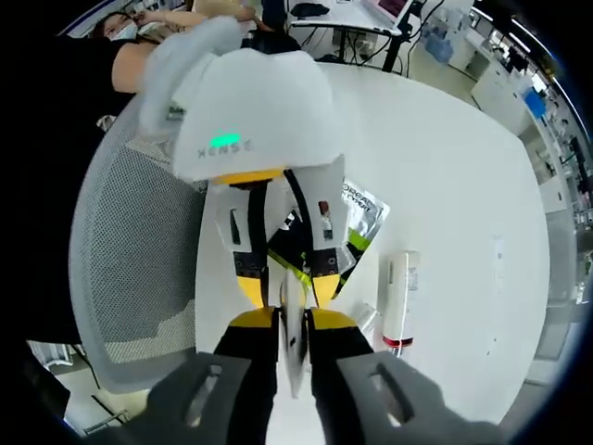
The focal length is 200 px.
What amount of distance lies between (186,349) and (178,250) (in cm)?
17.2

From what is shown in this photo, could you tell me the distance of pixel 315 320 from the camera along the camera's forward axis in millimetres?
95

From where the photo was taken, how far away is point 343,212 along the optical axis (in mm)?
126

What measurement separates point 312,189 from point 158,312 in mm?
309

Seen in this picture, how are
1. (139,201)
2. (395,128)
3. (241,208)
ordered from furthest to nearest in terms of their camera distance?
(395,128) → (139,201) → (241,208)

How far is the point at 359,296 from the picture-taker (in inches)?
9.50

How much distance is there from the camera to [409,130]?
31.1cm

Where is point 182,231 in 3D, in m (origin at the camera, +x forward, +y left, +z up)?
(0.300, 0.197, -0.016)

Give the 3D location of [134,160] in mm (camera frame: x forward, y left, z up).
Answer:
(206, 237, 91)

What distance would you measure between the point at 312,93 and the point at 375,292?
0.256 meters

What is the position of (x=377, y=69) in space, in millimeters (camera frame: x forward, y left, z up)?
(1383, -831, 1543)

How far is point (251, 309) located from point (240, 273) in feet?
0.399

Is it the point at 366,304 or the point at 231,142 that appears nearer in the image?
the point at 231,142

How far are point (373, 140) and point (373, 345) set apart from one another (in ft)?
1.085

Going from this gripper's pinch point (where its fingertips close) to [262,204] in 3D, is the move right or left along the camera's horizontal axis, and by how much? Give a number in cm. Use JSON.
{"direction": "left", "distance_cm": 3.5}

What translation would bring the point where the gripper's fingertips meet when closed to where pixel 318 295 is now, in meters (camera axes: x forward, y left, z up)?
(0.020, -0.007, -0.003)

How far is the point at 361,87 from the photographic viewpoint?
0.343 m

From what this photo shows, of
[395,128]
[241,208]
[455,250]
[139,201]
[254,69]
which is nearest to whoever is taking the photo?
[254,69]

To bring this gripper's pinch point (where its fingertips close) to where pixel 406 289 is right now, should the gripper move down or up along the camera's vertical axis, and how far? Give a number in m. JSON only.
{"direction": "down", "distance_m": 0.030}

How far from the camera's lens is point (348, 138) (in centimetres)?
30.4

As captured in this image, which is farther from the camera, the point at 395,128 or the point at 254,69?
the point at 395,128

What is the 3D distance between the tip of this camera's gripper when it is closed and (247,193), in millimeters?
86

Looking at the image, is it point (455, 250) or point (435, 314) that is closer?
point (435, 314)

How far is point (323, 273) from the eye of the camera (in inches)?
5.55

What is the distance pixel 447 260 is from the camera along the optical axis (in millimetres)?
247

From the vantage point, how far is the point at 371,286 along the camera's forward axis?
244mm

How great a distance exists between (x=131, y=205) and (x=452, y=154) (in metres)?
0.592
